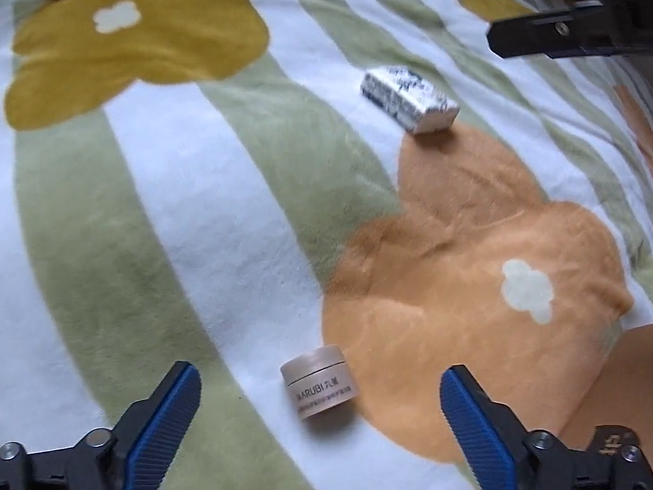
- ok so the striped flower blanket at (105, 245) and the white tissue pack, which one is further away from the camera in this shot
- the white tissue pack
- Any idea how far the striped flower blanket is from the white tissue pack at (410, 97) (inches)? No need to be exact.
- 8 in
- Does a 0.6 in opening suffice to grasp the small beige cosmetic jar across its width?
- no
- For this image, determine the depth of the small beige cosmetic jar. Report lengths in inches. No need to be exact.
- 6 in
